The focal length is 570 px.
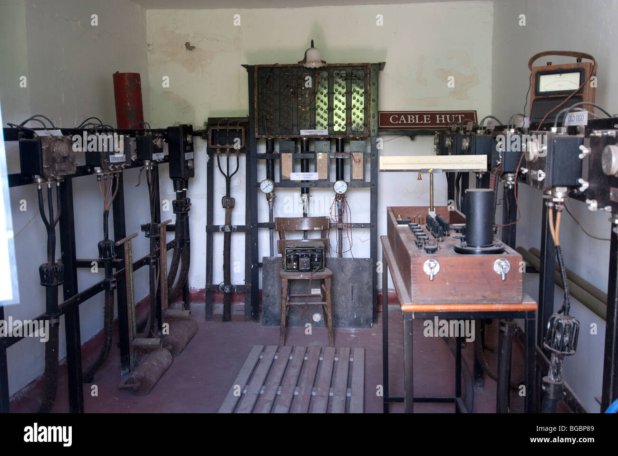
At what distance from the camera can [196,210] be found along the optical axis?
16.2 feet

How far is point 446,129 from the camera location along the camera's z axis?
4125 millimetres

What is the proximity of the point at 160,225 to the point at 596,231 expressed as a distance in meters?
2.69

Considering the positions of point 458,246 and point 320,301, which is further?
point 320,301

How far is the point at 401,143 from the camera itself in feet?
15.4

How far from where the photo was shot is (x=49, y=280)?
2.66 meters

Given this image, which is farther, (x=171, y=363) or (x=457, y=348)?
(x=171, y=363)

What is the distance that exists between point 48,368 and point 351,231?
8.94 ft

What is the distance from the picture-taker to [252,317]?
4.64 meters

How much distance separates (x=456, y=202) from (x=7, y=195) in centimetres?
349

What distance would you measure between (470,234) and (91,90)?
2891 mm

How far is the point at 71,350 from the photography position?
2918 millimetres

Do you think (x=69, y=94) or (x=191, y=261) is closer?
(x=69, y=94)

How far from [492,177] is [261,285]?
9.10 ft

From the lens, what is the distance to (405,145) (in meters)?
4.70

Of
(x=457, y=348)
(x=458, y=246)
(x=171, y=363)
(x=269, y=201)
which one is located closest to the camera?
(x=458, y=246)

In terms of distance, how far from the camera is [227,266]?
470 centimetres

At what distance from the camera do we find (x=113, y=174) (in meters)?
3.22

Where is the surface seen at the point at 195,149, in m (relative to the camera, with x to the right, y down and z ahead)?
(-0.97, -0.67, 4.82)

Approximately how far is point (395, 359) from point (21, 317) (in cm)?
231

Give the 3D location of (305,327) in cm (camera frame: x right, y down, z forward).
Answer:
(-3, 78, 448)

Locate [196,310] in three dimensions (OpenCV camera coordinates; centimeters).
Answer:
(-97, 71, 491)

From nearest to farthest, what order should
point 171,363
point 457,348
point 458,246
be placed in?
point 458,246 → point 457,348 → point 171,363
